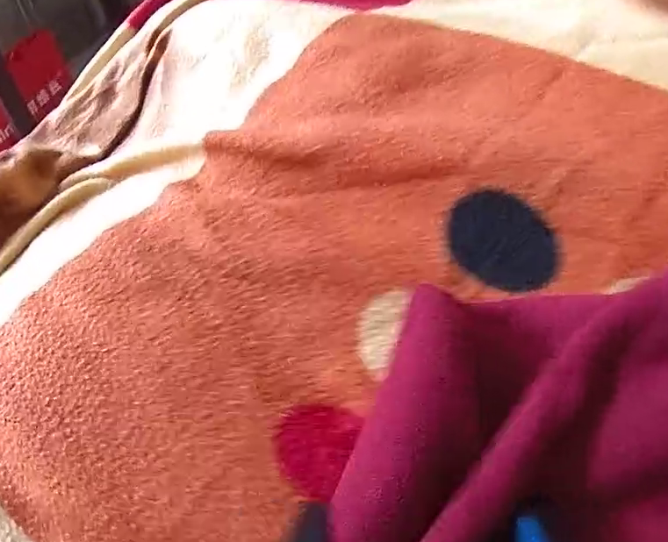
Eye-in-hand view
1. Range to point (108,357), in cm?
approximately 15.7 centimeters
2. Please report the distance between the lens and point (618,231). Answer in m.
approximately 0.132 meters
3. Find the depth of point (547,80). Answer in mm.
approximately 171 millimeters
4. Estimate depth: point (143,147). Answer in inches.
approximately 8.6 inches
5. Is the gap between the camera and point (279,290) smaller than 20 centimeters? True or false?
true
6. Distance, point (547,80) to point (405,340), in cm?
approximately 11.6 centimeters
